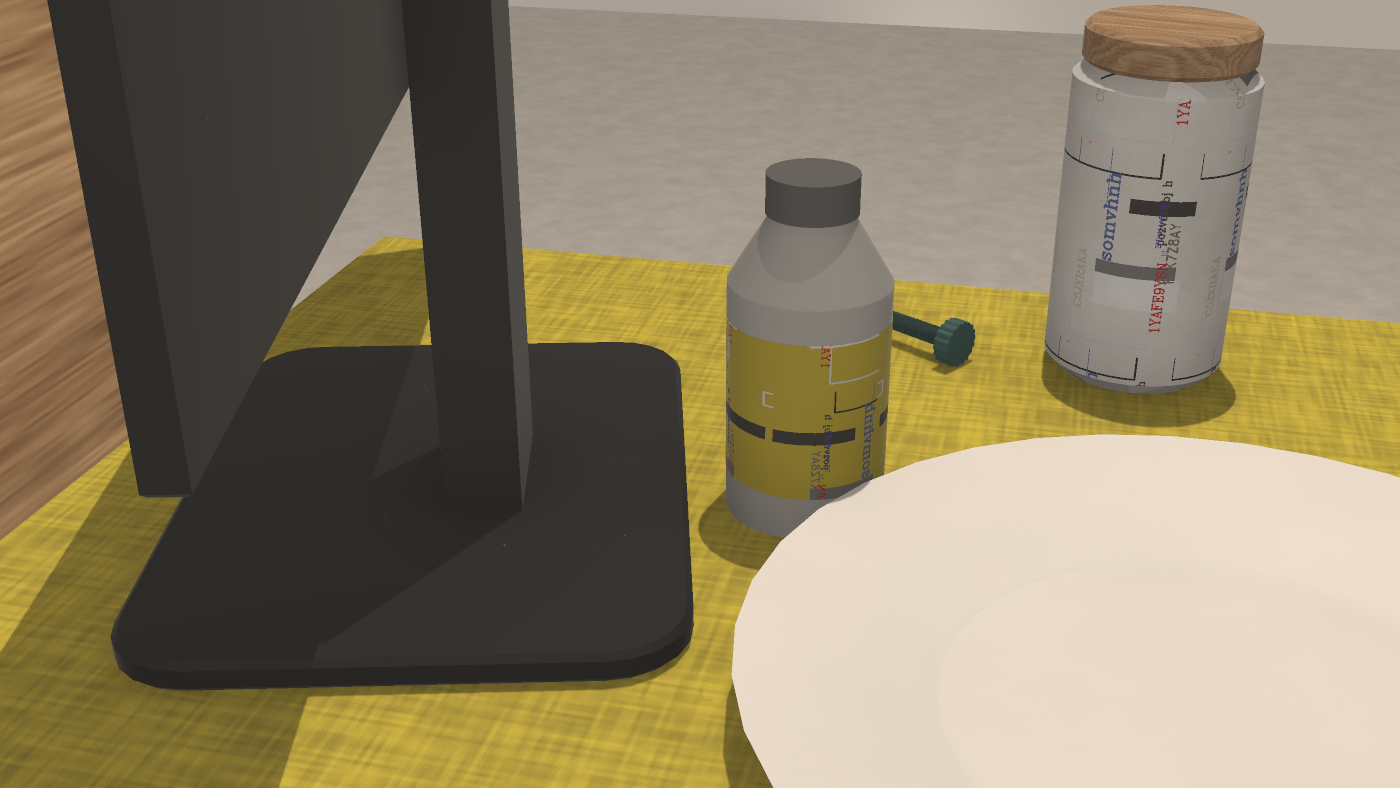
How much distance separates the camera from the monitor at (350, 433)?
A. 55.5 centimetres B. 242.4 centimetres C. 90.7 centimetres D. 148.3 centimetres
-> A.
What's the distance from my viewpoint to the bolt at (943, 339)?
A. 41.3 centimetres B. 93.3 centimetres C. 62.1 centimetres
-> C.
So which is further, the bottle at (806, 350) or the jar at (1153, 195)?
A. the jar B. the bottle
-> A.
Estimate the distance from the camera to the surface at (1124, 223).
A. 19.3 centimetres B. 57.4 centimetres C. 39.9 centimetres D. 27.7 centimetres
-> B.
